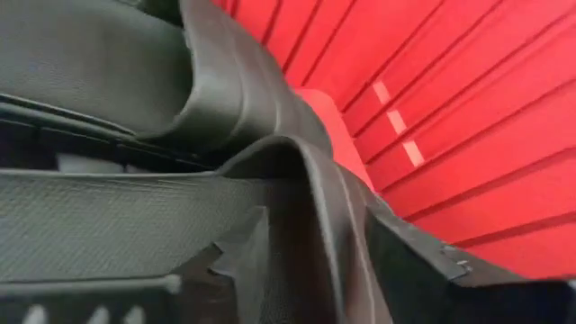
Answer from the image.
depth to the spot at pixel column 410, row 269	7 centimetres
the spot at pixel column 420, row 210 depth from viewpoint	24 centimetres
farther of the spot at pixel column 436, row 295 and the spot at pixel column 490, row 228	the spot at pixel column 490, row 228
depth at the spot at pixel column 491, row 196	19 centimetres
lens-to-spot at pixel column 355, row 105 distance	29 centimetres
